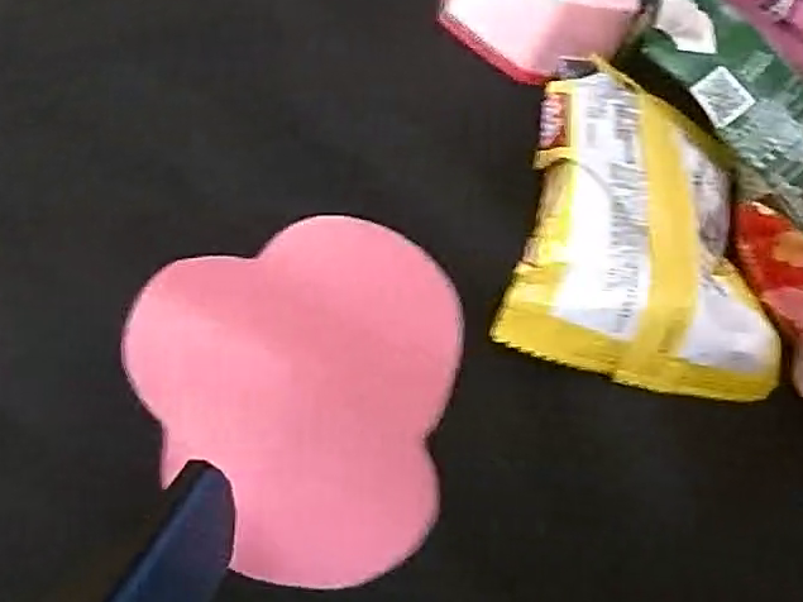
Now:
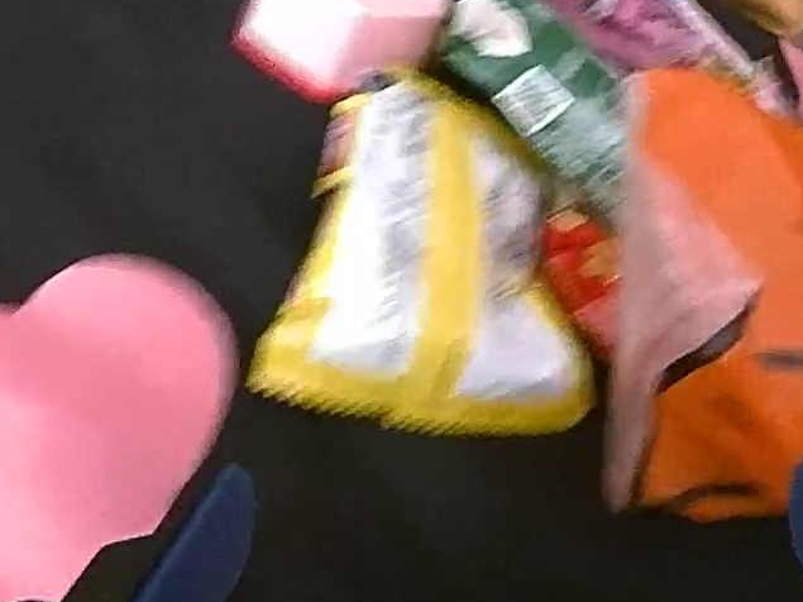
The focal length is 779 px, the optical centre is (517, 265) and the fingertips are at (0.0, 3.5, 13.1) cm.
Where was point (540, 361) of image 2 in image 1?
[743, 334]
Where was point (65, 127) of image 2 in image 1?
[278, 90]
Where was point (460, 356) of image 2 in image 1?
[682, 322]
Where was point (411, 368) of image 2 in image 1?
[638, 331]
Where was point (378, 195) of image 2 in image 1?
[600, 172]
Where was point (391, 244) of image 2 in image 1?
[616, 218]
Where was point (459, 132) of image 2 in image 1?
[660, 120]
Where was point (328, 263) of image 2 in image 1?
[562, 231]
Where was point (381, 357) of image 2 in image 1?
[614, 319]
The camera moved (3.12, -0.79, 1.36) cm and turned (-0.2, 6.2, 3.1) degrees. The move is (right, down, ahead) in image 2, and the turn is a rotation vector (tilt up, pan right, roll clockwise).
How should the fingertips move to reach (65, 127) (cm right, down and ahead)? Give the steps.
Match in image 1: (278, 90)
Lens distortion: too large to triangulate
Estimated depth ≈ 17.5 cm
Right of the camera ≈ -11.7 cm
Down from the camera ≈ -3.6 cm
Offset = (right, down, depth) - fingertips = (-11.7, -3.6, 17.5) - (0.0, 3.5, 13.1) = (-11.7, -7.1, 4.4) cm
Between the fingers? no
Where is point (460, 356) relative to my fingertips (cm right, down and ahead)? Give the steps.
Match in image 1: (682, 322)
Lens distortion: small
With the camera's turn undone = (682, 322) rotated by (0.2, -6.2, -3.1) degrees = (598, 312)
Disparity in x = 598 - 460 = 138 px
Pixels from centre = 598 - 517 = 81 px
Depth = (focal length * move right - pixels from centre * move ahead) / disparity = (779 * 3.12 - 81 * 1.36) / 138 = (2430.48 - 110.16) / 138 = 2320.32 / 138 = 16.8 cm
Right of the camera = (x - centre x) * depth / focal length = (460 - 517) * 16.8 / 779 = -1.2 cm
Down from the camera = (y - centre y) * depth / focal length = (356 - 265) * 16.8 / 779 = 2.0 cm
Offset = (right, down, depth) - fingertips = (-1.2, 2.0, 16.8) - (0.0, 3.5, 13.1) = (-1.2, -1.5, 3.7) cm
Between the fingers? no
